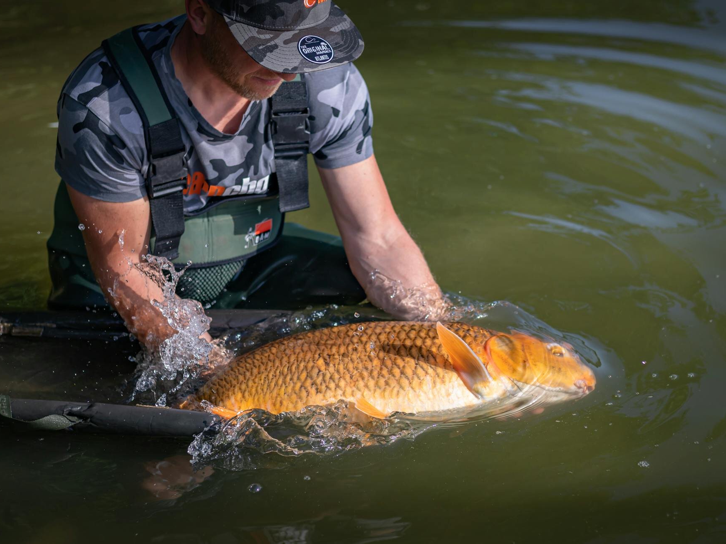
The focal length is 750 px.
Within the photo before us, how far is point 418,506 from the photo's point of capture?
2.19 metres

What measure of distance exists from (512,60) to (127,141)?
170 inches

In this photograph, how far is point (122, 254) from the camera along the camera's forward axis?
258 cm

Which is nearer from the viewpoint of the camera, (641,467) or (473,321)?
(641,467)

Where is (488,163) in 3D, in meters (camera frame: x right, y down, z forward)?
(0.79, -0.68, 4.70)

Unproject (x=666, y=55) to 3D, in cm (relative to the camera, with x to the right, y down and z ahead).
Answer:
(242, -173, 596)

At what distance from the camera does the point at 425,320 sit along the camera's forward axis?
2949 mm

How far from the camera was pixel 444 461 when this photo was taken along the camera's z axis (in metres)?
2.36

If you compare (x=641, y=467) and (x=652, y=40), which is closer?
(x=641, y=467)

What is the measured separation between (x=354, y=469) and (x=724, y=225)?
2597 mm

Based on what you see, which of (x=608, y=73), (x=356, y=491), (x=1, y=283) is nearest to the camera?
(x=356, y=491)

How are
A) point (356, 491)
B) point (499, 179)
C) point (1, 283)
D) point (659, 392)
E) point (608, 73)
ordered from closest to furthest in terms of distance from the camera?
point (356, 491), point (659, 392), point (1, 283), point (499, 179), point (608, 73)

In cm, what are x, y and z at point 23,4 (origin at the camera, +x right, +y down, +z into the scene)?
(-329, -259, 720)

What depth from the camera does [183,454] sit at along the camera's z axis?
234 centimetres

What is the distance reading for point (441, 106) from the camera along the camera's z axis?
542 centimetres

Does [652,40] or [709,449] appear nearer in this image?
[709,449]

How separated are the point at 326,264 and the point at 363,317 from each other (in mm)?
346

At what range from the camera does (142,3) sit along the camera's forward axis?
750 cm

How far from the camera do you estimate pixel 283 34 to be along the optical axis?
7.40ft

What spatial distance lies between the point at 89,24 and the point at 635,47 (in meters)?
4.89

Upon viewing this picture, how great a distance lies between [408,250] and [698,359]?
1.19 m

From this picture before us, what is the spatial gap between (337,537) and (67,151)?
148cm

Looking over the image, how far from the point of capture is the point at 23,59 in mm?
6139
